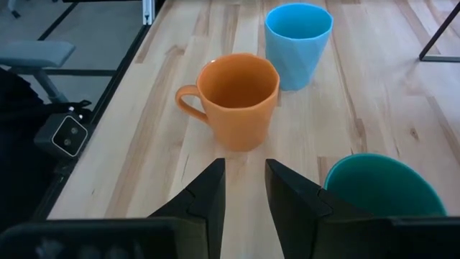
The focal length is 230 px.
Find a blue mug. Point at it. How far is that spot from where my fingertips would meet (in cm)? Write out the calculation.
Where the fingertips would meet: at (251, 169), depth: about 10.9 cm
Blue mug: at (299, 22), depth: about 33.4 cm
Forward = object depth - fingertip depth = 33.4 - 10.9 = 22.5 cm
Right of the fingertips: about 9.1 cm
Down from the fingertips: about -17.2 cm
Total distance = sqrt(forward^2 + right^2 + down^2) = sqrt(22.5^2 + 9.1^2 + (-17.2)^2) = 29.7 cm
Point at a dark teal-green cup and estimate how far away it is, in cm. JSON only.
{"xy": [371, 180], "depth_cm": 19.4}
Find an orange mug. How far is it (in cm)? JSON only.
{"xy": [235, 89], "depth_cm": 29.4}
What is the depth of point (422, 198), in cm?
16.4
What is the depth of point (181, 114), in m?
0.348
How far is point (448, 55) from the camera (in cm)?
37.7
